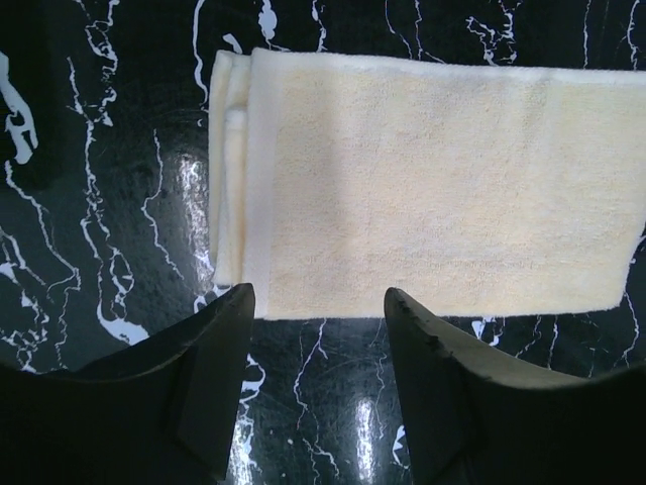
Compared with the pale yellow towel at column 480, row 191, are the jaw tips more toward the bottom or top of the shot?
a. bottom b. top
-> a
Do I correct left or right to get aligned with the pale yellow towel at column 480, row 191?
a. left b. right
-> b
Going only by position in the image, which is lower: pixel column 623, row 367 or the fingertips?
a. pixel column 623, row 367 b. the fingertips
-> a
